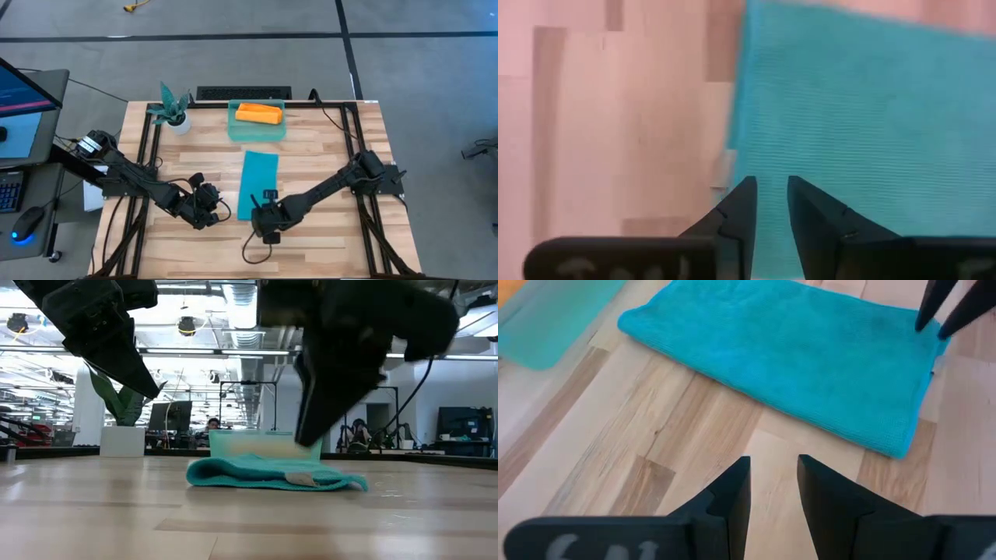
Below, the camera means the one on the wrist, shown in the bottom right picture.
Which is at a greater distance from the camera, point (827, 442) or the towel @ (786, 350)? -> The towel @ (786, 350)
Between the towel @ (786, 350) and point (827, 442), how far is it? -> About 3.7 inches
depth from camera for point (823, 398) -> About 8.3 inches
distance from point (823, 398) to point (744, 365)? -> About 3.0 inches
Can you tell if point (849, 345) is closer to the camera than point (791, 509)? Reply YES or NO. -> NO
